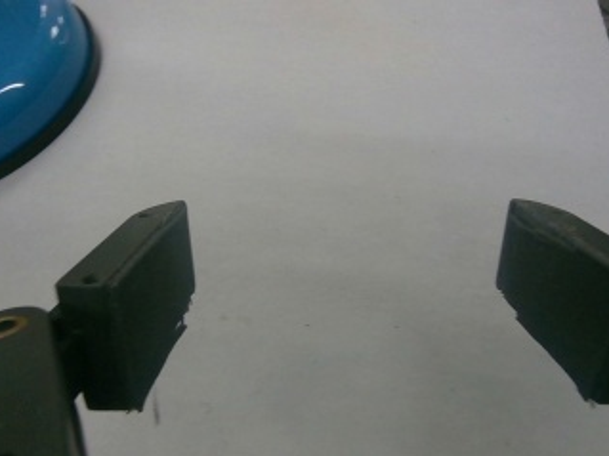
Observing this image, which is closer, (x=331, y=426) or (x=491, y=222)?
(x=331, y=426)

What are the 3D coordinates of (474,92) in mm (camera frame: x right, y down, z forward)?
(73, -58, 175)

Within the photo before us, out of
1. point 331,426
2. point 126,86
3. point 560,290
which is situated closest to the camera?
point 560,290

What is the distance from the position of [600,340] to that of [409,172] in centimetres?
9.8

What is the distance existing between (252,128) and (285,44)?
5.5 centimetres

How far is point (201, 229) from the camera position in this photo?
153 mm

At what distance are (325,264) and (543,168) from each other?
90 mm

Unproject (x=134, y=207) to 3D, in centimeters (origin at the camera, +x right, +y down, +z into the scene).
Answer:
(-6.5, -0.8, 16.1)

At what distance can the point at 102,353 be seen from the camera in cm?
6.8

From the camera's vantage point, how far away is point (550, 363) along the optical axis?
119 mm

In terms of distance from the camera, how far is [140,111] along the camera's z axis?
18.7 cm

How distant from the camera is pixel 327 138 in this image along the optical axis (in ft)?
0.56

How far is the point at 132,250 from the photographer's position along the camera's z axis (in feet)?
0.25

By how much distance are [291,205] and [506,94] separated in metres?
0.10

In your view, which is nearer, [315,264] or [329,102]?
[315,264]

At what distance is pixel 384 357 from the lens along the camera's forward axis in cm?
12.4

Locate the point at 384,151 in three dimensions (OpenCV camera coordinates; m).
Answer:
(0.032, -0.030, 0.163)

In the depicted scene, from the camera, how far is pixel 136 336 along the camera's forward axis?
72 millimetres

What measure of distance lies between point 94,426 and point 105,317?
0.08 metres

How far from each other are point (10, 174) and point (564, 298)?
201 mm

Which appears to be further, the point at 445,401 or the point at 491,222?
the point at 491,222

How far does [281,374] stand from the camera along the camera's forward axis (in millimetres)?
125

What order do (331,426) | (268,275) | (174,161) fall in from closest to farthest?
(331,426), (268,275), (174,161)
